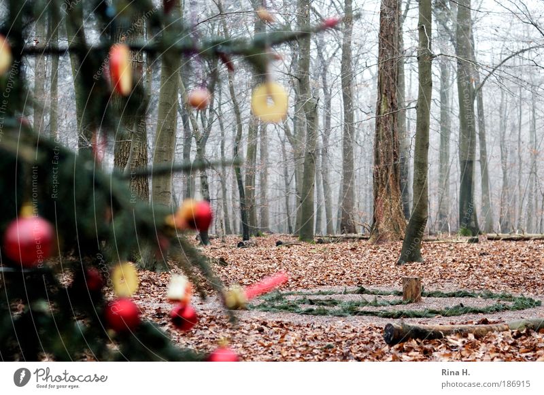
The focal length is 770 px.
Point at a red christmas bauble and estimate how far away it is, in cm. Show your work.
Pixel: (28, 241)
Edge pixels: (9, 258), (49, 223)
Size in the image = √((49 - 9)² + (258 - 223)²) = 53 px
Real size ≈ 6.0 cm
Distance = focal length · real size / size in the image = 770 · 6.0 / 53 = 87.2 cm
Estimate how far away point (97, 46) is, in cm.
98.0
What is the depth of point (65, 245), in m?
0.87
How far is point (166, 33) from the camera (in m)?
1.04
